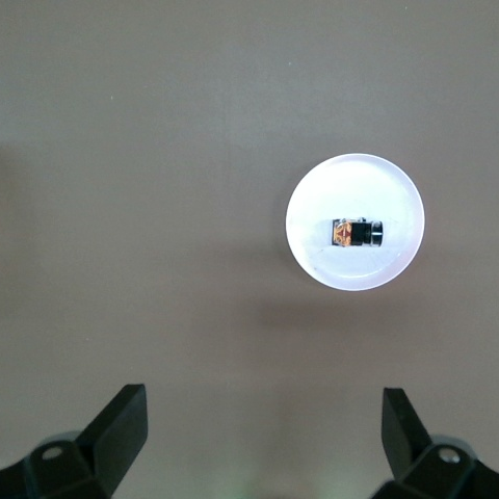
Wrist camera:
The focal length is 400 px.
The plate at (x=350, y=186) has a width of 18.8 cm.
